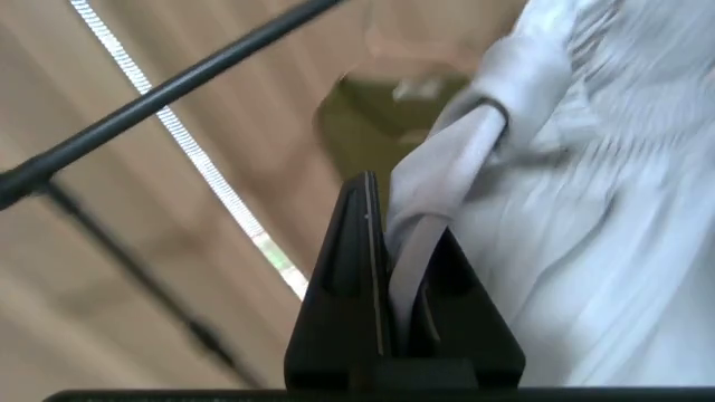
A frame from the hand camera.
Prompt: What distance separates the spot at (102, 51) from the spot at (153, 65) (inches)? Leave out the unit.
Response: 2.8

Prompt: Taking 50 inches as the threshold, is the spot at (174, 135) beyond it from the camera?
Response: nope

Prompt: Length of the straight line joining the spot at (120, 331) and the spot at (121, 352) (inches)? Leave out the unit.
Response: 2.2

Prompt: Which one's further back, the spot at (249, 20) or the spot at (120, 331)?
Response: spot at (120, 331)

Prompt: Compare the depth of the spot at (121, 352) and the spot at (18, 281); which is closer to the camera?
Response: spot at (18, 281)

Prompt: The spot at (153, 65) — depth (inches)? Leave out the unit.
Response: 23.9

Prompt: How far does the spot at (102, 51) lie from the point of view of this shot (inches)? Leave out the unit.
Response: 22.3

